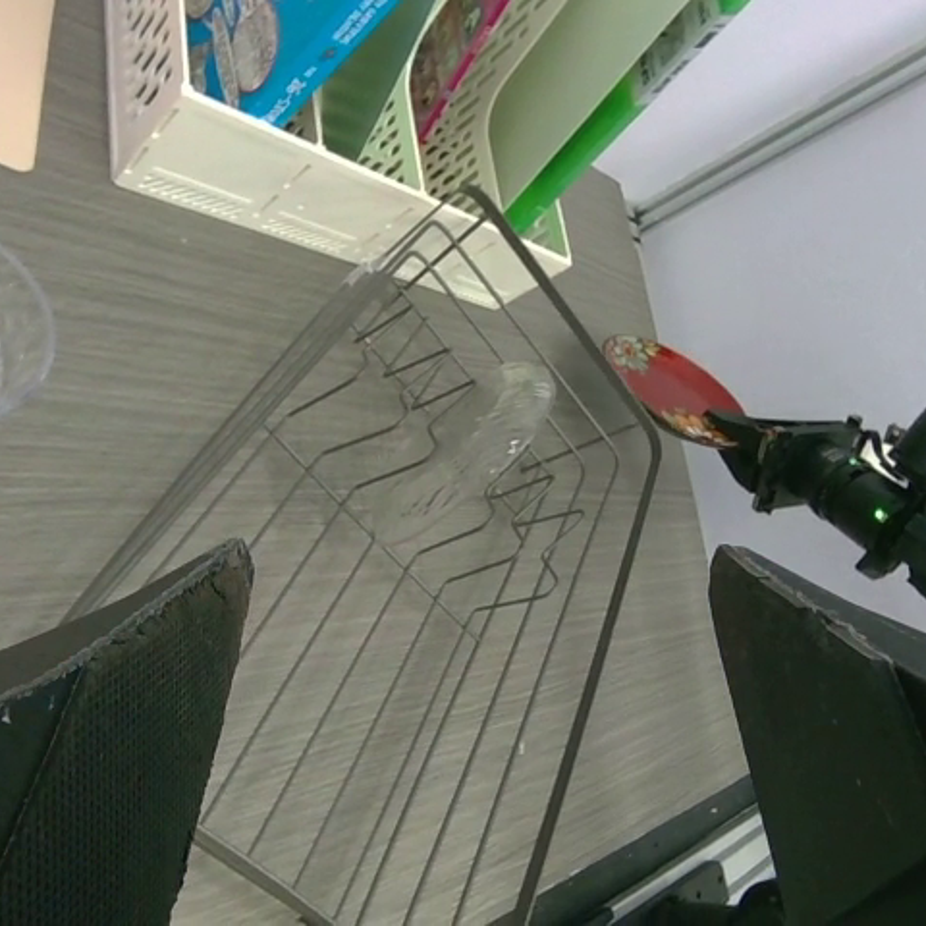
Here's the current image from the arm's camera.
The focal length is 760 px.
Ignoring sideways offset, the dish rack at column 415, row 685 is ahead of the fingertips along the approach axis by 12.2 cm.
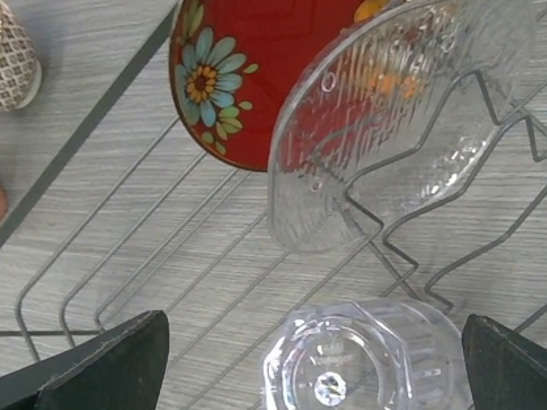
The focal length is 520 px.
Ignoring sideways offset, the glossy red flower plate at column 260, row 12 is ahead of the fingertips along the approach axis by 15.7 cm.
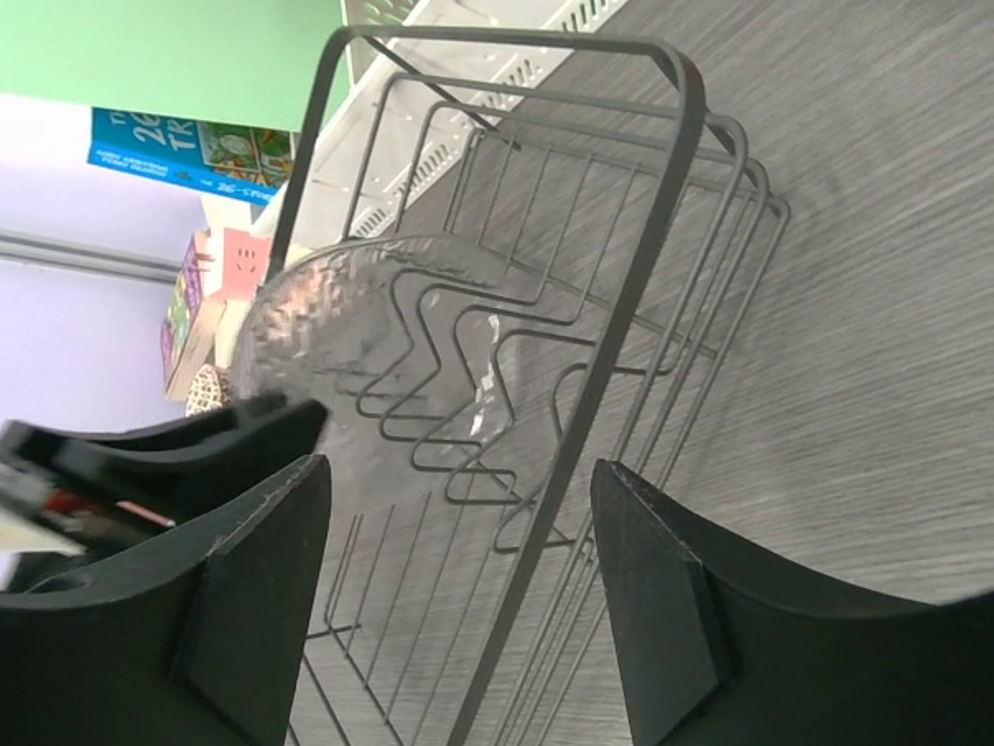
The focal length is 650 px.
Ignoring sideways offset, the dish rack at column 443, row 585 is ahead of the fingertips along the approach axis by 8.7 cm.
